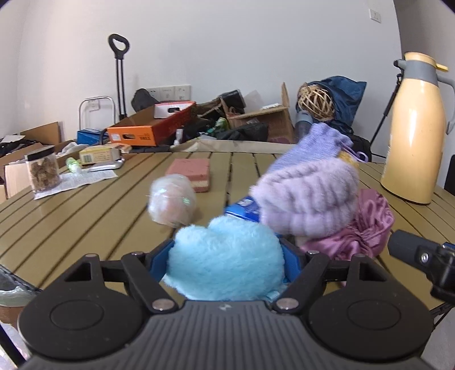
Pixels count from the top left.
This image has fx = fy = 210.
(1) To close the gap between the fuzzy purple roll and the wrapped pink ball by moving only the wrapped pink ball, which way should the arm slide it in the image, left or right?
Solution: Right.
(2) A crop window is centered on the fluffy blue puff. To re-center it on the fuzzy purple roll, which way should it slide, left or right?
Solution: Right.
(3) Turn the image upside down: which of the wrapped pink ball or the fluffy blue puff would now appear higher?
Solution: The fluffy blue puff.
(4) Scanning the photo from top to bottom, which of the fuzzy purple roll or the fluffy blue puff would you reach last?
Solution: The fluffy blue puff.
